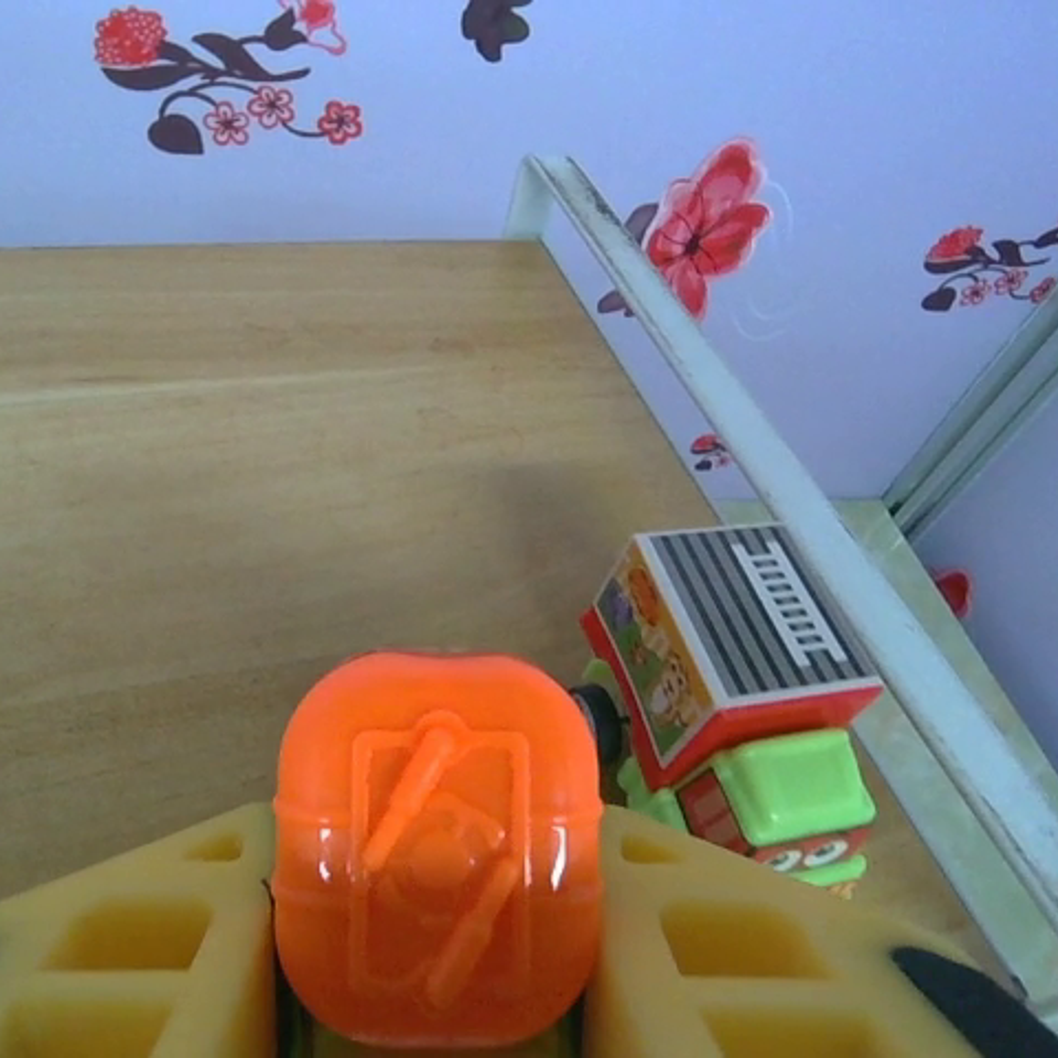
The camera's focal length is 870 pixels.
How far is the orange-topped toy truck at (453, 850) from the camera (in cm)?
7.0
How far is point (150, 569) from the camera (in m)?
0.150
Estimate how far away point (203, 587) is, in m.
0.149
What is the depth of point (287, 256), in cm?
21.6
